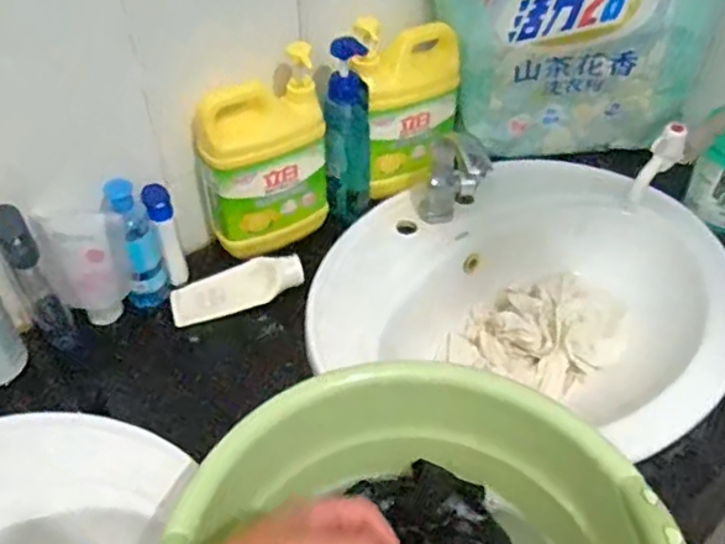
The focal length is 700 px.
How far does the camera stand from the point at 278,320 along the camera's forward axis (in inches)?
31.47

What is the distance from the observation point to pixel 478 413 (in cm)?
57.1

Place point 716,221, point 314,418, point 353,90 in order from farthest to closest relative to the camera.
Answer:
point 716,221, point 353,90, point 314,418

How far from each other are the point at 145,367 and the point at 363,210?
0.335 meters

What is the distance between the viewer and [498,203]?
3.050ft

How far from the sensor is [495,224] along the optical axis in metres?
0.935

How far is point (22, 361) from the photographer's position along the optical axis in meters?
0.748

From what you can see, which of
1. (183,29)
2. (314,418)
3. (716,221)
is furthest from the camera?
(716,221)

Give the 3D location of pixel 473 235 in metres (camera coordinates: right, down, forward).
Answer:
(0.149, -0.049, 0.935)

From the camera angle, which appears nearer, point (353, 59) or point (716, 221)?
point (353, 59)

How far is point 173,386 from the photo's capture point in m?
0.789

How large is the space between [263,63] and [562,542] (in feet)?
1.905

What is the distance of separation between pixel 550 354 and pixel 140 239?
50.5 cm

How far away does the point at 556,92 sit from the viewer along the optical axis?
0.938 meters

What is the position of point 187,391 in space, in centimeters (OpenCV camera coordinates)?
(-19.9, 13.5, 78.8)

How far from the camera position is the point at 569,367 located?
2.822 feet

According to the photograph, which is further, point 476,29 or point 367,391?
point 476,29

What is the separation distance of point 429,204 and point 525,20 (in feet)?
0.838

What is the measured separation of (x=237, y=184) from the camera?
78.4 cm

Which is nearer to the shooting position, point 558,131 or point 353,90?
point 353,90

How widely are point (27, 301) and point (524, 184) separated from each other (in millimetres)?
622

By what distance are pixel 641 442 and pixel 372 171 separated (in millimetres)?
449

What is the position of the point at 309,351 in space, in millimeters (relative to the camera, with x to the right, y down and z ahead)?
(-59, 88, 769)
